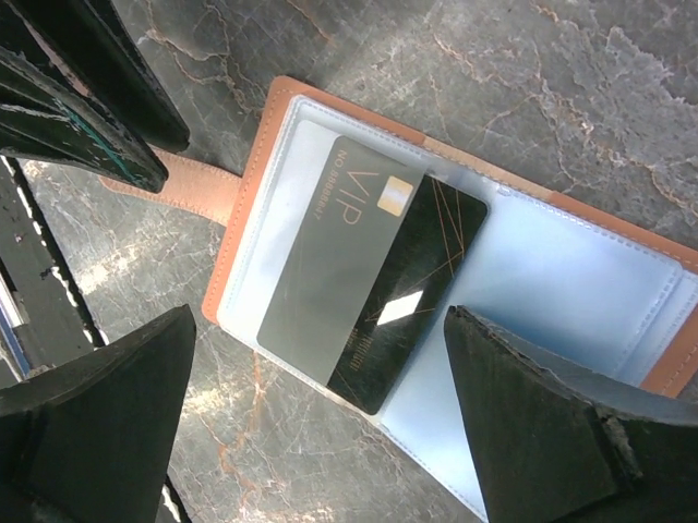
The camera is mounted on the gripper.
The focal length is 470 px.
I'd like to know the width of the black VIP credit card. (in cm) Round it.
5
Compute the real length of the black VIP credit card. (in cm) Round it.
8
